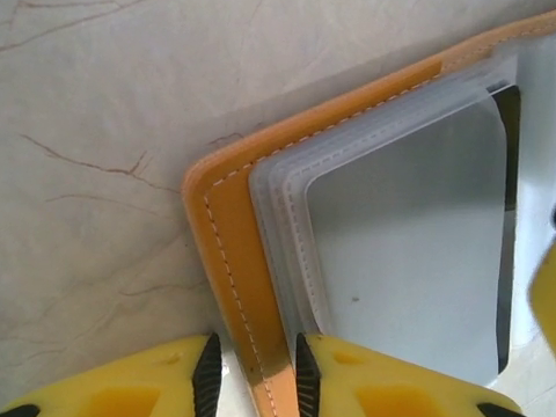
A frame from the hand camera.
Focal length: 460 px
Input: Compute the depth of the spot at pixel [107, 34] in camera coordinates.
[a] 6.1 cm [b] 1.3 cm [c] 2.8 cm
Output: a
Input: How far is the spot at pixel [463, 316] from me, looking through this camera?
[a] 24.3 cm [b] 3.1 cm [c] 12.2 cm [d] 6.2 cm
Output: c
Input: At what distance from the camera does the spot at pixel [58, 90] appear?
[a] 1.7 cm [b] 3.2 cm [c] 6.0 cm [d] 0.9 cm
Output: c
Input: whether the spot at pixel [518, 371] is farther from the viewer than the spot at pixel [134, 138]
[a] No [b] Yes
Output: b
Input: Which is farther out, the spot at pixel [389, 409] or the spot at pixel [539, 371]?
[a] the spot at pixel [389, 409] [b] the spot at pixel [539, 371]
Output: b
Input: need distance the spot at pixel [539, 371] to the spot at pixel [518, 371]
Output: 1.9 cm.
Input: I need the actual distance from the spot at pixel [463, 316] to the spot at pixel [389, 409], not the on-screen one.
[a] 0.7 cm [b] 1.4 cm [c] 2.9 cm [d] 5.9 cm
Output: d
